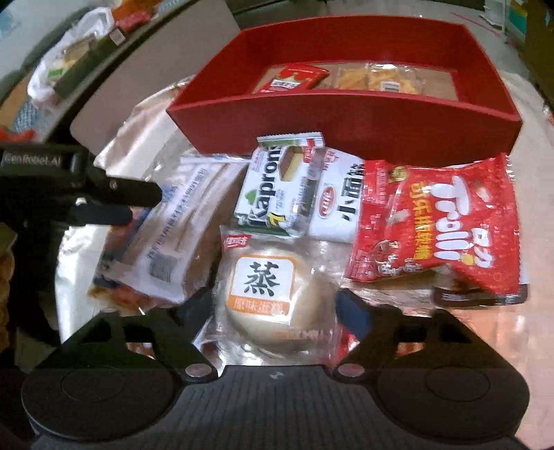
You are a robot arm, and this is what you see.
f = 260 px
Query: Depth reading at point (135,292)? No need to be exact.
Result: About 19 centimetres from the camera.
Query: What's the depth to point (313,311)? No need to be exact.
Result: Estimated at 12 centimetres.
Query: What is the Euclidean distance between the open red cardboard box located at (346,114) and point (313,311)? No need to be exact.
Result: About 12 centimetres apart.
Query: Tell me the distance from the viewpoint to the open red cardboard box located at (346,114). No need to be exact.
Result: I'd estimate 15 centimetres.
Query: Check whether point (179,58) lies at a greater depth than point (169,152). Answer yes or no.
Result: yes
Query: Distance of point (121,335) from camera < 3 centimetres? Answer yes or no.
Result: no
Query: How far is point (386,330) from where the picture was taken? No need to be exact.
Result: Roughly 7 centimetres.
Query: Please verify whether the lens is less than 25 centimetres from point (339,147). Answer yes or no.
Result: yes
